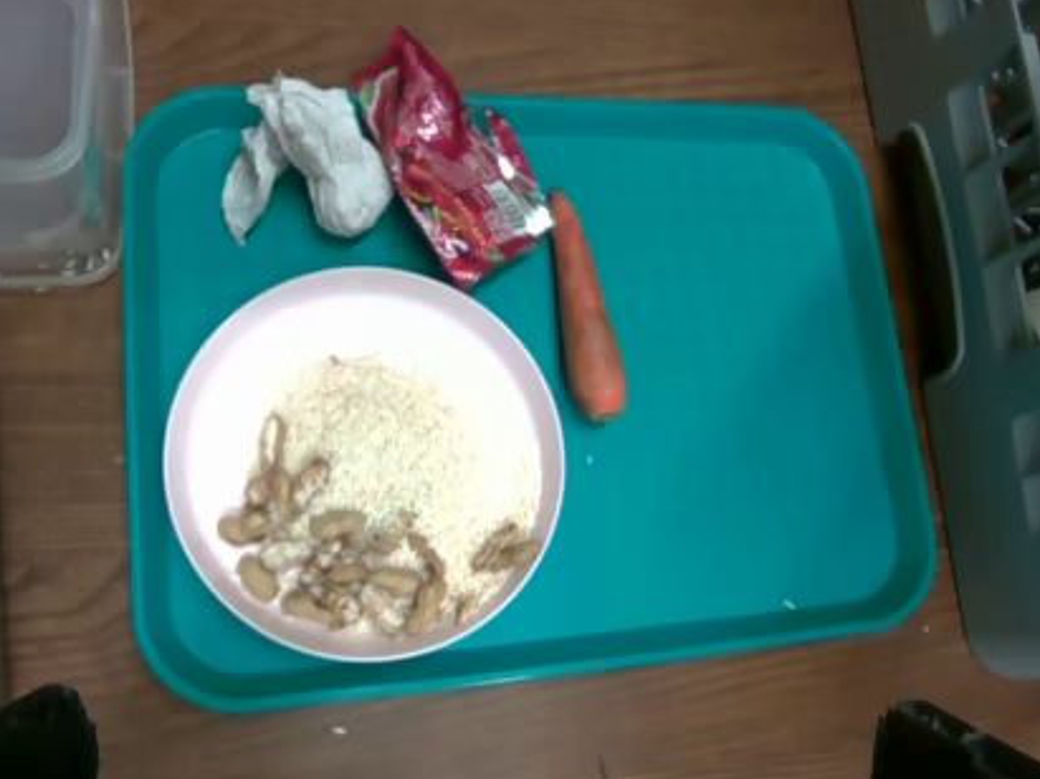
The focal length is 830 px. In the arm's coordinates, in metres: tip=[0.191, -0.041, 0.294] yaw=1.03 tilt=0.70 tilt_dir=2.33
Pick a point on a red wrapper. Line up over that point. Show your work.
Red wrapper: at (459, 165)
Where the gripper would land: (340, 644)
Offset right in the image ≈ 0.049 m
Offset up in the image ≈ 0.242 m
Image right, in the arm's axes = (cos(yaw), sin(yaw)) = (cos(1.03), sin(1.03)) = (0.515, 0.857)
Image up, in the arm's axes = (-sin(yaw), cos(yaw)) = (-0.857, 0.515)
Move = offset right × image right + offset up × image up = 0.049 × (0.515, 0.857) + 0.242 × (-0.857, 0.515) = (-0.182, 0.167) m
Target = tip + move = (0.191, -0.041) + (-0.182, 0.167) = (0.009, 0.126) m
Length of the move = √((-0.182)² + 0.167²) = 0.247 m
Lined up to begin with (within 0.02 m)? 0.247 ≥ 0.02, so no
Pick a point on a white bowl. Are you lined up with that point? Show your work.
White bowl: at (358, 312)
Where the gripper would land: (340, 644)
Offset right in the image ≈ 0.002 m
Offset up in the image ≈ 0.158 m
Image right, in the arm's axes = (cos(yaw), sin(yaw)) = (cos(1.03), sin(1.03)) = (0.515, 0.857)
Image up, in the arm's axes = (-sin(yaw), cos(yaw)) = (-0.857, 0.515)
Move = offset right × image right + offset up × image up = 0.002 × (0.515, 0.857) + 0.158 × (-0.857, 0.515) = (-0.134, 0.083) m
Target = tip + move = (0.191, -0.041) + (-0.134, 0.083) = (0.057, 0.042) m
Length of the move = √((-0.134)² + 0.083²) = 0.158 m
Lined up (within 0.02 m)? 0.158 ≥ 0.02, so no
